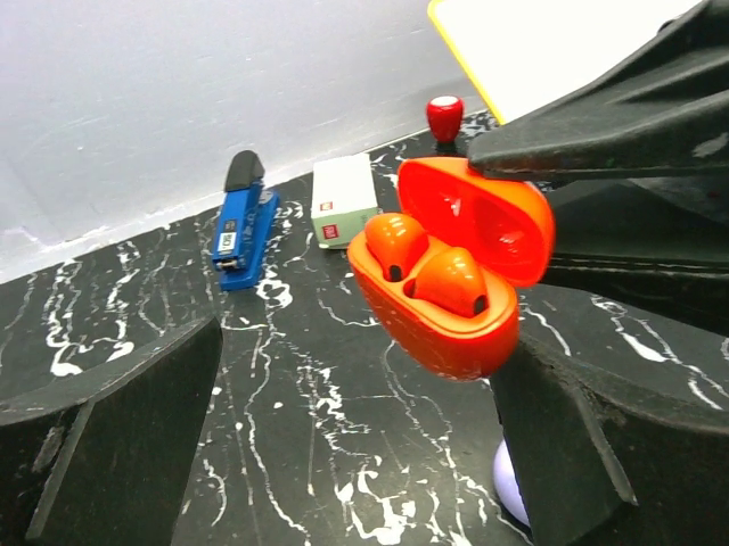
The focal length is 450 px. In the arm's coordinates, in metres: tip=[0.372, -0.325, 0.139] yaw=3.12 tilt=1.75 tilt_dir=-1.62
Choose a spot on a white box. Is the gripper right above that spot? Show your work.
White box: at (343, 193)
Going straight down, the gripper lands at: (391, 499)
Gap right in the picture ≈ -0.024 m
Gap up in the picture ≈ 0.246 m
Picture right, in the arm's axes = (cos(yaw), sin(yaw)) = (cos(3.12), sin(3.12)) = (-1.000, 0.022)
Picture up, in the arm's axes = (-sin(yaw), cos(yaw)) = (-0.022, -1.000)
Move = gap right × picture right + gap up × picture up = -0.024 × (-1.000, 0.022) + 0.246 × (-0.022, -1.000) = (0.019, -0.247) m
New position = tip + move = (0.372, -0.325) + (0.019, -0.247) = (0.391, -0.572) m
Distance to move = √(0.019² + (-0.247)²) = 0.248 m
Lined up (within 0.02 m)? 0.248 ≥ 0.02, so no
